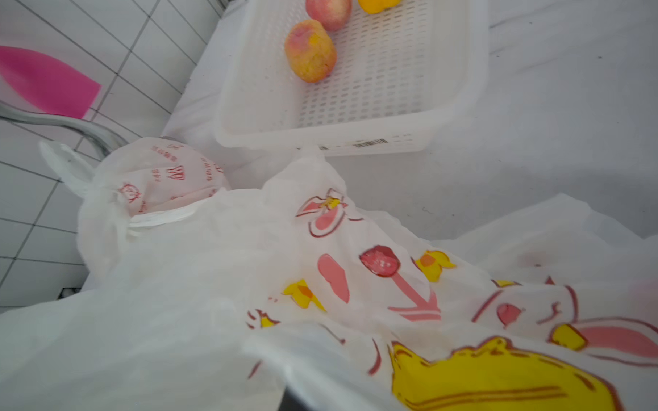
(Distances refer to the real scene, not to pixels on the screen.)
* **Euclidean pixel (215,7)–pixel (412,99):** 59.3cm
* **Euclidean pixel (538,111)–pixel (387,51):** 20.1cm
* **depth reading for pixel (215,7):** 59.6cm
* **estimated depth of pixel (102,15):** 42.4cm
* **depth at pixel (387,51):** 35.6cm
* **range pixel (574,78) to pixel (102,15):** 71.5cm
